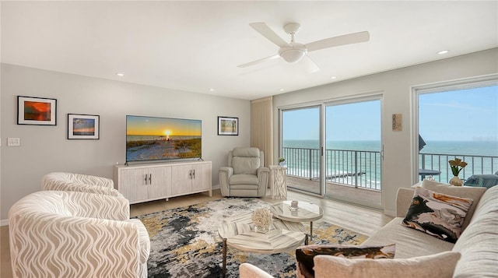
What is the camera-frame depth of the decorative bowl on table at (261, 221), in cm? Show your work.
Edges: (262, 207), (262, 233)
True span across the line of sight ≈ 23.4 cm
Span in the image = 233 - 207 = 26 px
Focal length ≈ 220 px
Distance = focal length * true span / span in the image = 220 * 23.4 / 26 = 198.0 cm
